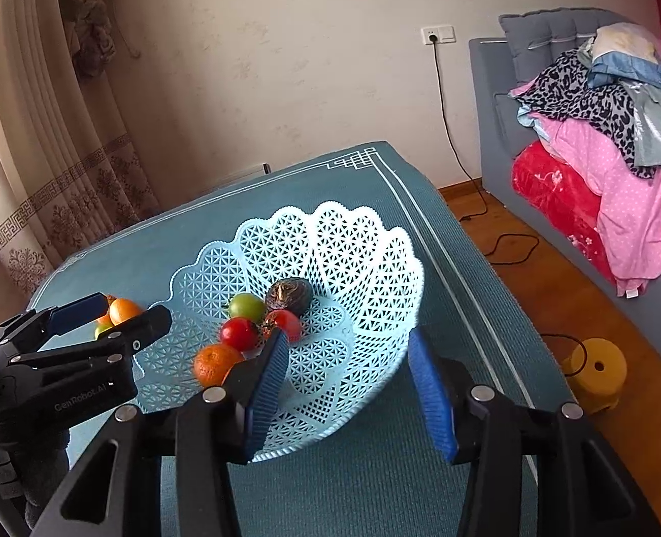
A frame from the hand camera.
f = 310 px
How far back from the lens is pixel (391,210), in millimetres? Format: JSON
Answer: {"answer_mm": 334}
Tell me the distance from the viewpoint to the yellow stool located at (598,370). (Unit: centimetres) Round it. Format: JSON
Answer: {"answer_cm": 57}
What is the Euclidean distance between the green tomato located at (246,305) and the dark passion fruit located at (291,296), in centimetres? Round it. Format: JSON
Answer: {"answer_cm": 4}
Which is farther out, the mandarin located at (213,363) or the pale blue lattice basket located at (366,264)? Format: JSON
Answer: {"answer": "pale blue lattice basket"}
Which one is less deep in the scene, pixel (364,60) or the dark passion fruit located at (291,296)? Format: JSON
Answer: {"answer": "dark passion fruit located at (291,296)"}
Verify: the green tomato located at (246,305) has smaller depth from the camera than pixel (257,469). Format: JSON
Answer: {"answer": false}
